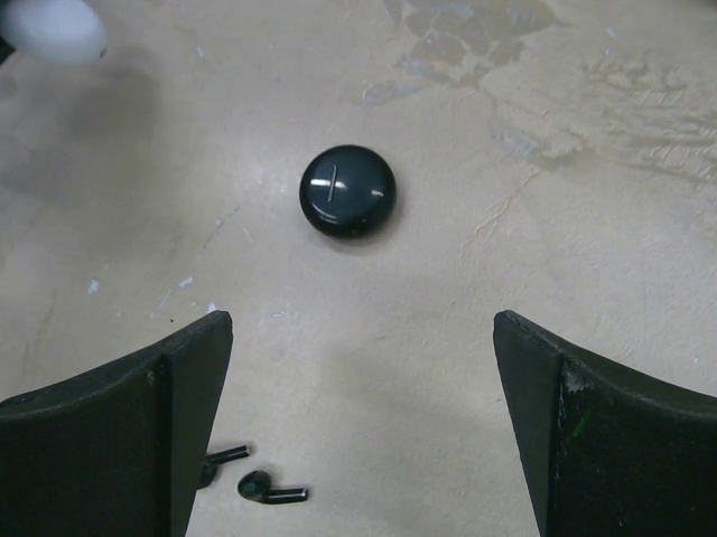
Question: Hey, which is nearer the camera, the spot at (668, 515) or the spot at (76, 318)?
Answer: The spot at (668, 515)

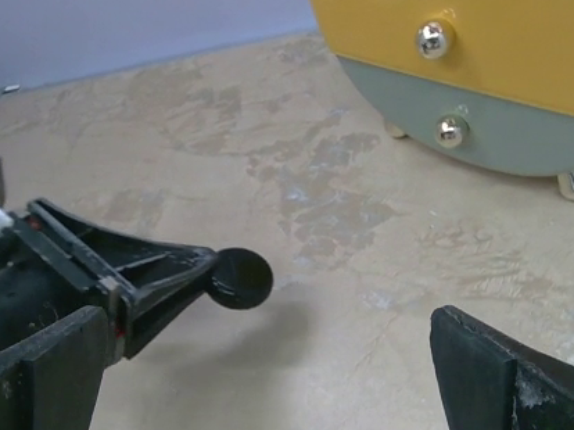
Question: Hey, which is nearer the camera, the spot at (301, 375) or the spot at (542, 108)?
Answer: The spot at (542, 108)

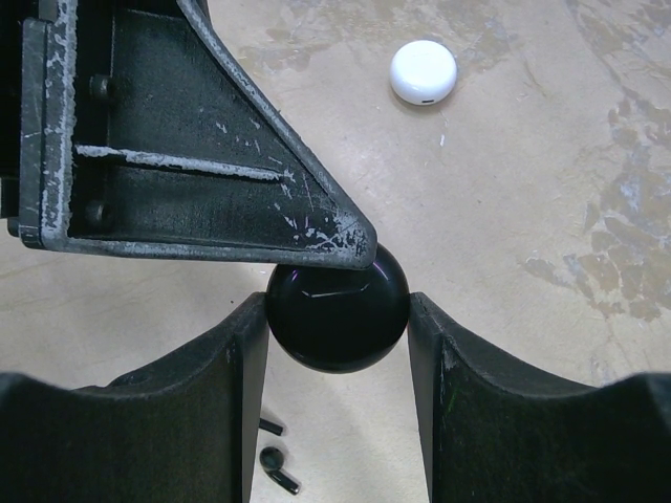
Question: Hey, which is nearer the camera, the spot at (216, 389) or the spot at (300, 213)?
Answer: The spot at (216, 389)

